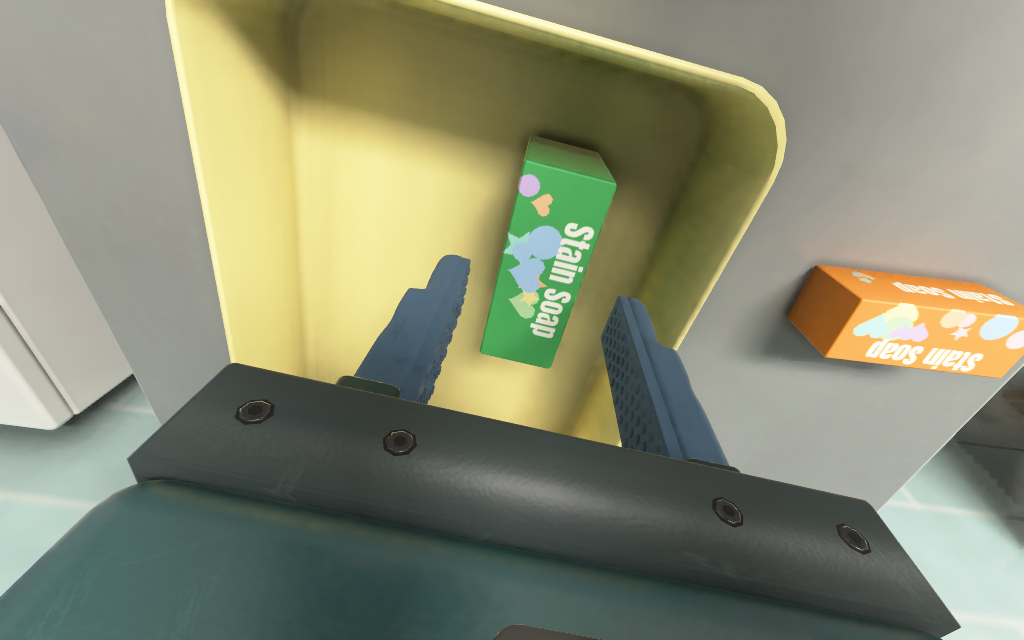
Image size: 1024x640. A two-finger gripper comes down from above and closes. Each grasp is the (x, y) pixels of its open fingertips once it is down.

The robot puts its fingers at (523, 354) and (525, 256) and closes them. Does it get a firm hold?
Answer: No

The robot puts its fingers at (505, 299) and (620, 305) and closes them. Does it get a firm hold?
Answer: No

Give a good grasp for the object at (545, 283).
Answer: [[480, 236], [597, 265]]

